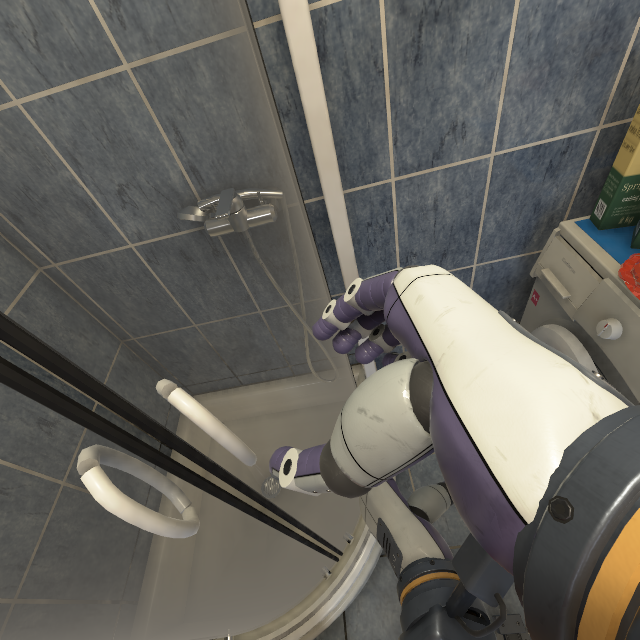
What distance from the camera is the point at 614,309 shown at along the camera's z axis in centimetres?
67.9

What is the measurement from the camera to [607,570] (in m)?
0.05

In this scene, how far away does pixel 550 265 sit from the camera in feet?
2.79

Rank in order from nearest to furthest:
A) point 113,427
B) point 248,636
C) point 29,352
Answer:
point 29,352 < point 113,427 < point 248,636

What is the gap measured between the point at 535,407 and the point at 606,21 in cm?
90.7

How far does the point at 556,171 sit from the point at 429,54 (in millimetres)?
439

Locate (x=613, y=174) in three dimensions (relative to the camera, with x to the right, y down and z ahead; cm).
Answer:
(61.9, -30.7, 69.7)

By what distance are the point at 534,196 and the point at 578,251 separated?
0.19 metres

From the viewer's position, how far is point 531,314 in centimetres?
101.6

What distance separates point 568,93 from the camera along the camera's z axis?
0.68m

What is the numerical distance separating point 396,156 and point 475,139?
0.18m

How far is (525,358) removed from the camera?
0.08 metres

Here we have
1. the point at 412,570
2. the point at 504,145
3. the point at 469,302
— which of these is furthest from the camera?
the point at 504,145

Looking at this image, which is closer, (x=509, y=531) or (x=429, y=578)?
(x=509, y=531)

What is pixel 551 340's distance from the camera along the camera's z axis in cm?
84.4

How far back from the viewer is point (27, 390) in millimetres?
188

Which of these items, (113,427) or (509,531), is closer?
(509,531)

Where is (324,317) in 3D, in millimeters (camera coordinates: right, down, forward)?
(3, -2, 202)

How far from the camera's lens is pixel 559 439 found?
0.06 meters

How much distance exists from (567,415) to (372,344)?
5.89 inches

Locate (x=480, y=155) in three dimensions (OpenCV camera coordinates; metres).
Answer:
(0.371, -0.380, 0.764)

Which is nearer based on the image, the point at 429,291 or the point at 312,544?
the point at 429,291

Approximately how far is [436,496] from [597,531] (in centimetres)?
31.0
